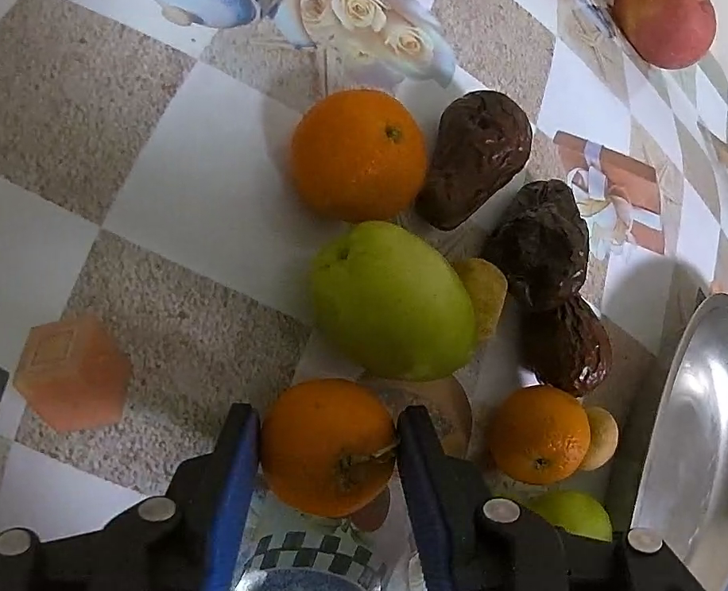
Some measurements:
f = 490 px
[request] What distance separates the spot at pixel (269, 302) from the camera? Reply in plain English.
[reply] The depth of the spot at pixel (269, 302) is 13 cm.
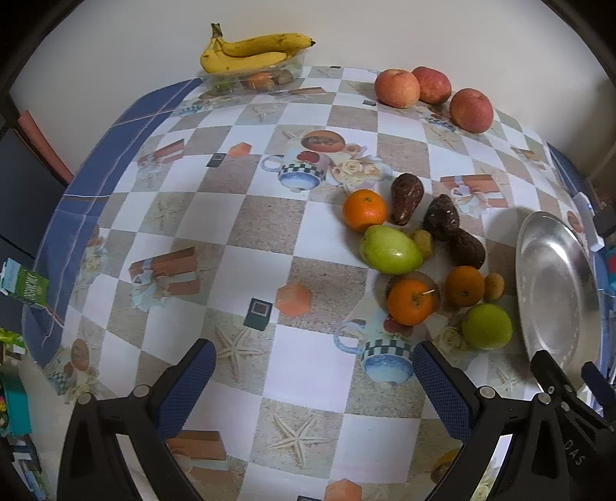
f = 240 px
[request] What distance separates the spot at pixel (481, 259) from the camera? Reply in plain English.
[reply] The depth of the spot at pixel (481, 259) is 17 cm.
